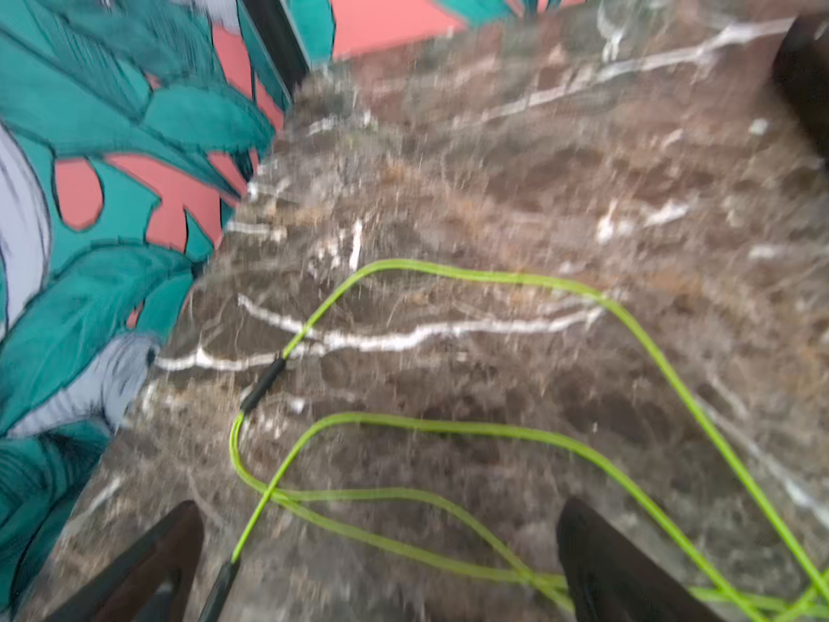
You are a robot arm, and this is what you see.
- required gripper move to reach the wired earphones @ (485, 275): Right by 6.1 centimetres; up by 1.2 centimetres; forward by 13.2 centimetres
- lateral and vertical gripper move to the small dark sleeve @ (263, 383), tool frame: Left by 6.9 centimetres; down by 4.7 centimetres
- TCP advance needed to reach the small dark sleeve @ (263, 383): 11.5 centimetres
